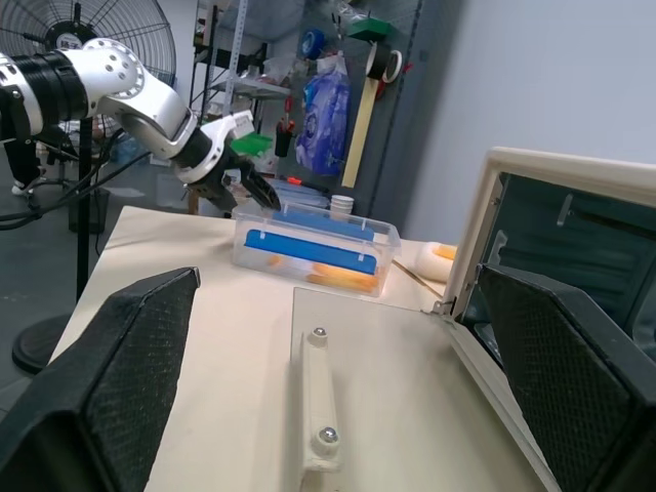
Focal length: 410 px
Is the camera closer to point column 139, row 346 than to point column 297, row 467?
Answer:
yes
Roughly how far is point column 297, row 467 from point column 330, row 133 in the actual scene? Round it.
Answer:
99 centimeters
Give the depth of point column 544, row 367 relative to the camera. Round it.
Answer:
7 centimeters
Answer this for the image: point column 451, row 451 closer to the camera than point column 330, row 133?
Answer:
yes
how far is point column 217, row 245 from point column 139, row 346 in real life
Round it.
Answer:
52 centimeters
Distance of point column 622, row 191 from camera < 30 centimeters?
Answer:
yes
